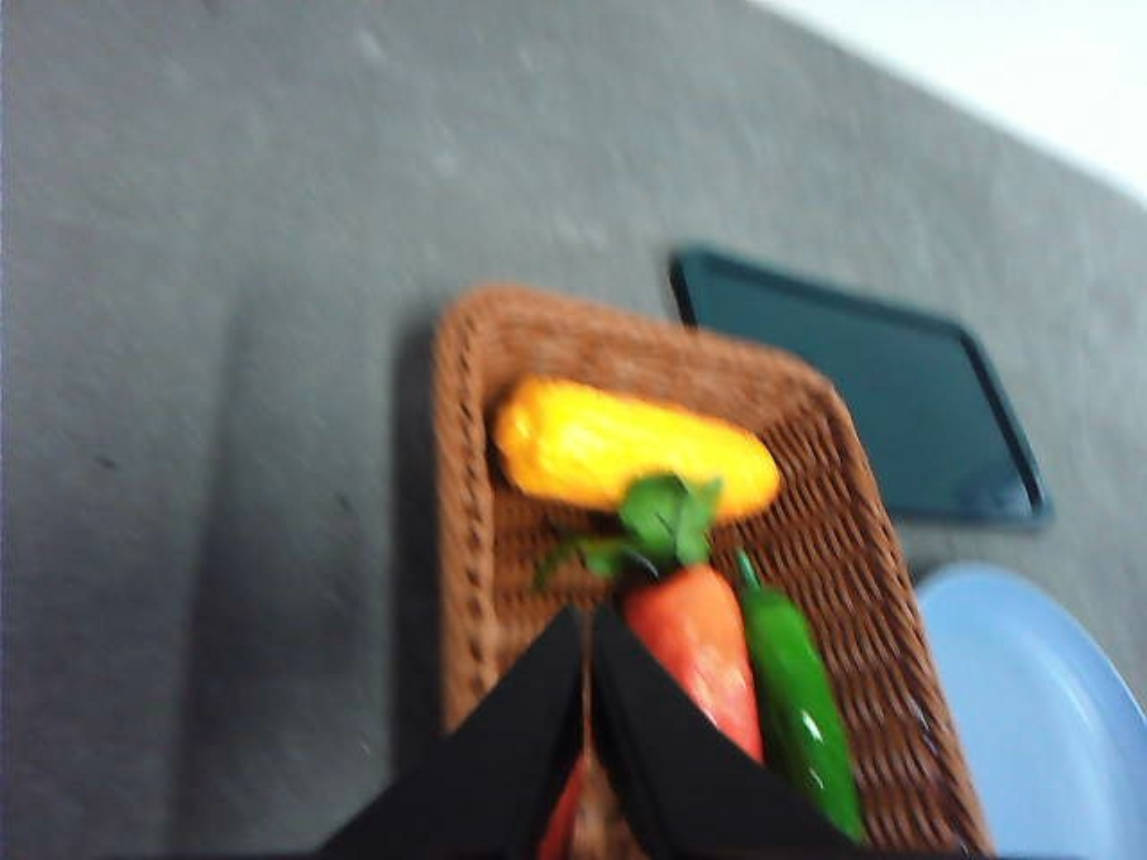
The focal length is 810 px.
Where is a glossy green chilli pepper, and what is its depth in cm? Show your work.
Position in the image: (807, 742)
Endpoints: (761, 703), (831, 689)
Size in the image = √((831 - 761)² + (703 - 689)²) = 71 px
Actual size ≈ 2.7 cm
Depth = focal length · actual size / size in the image = 810 · 2.7 / 71 = 30.8 cm
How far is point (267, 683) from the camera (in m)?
0.26
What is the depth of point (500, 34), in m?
0.50
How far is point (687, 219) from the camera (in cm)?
50.2
